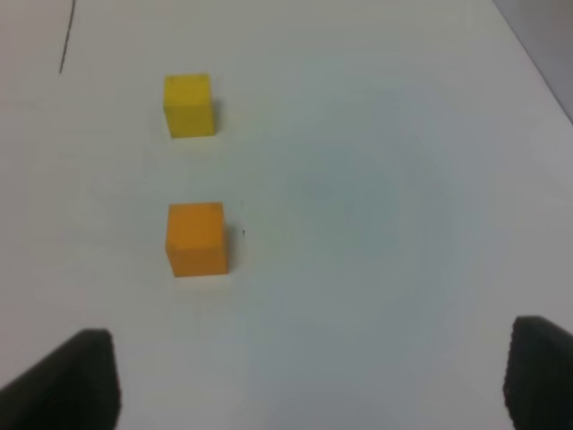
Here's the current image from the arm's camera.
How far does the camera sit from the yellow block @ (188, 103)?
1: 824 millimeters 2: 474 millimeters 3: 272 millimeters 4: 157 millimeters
2
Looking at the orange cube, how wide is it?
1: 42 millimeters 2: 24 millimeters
1
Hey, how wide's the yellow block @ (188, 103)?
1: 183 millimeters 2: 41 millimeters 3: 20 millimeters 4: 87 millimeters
2
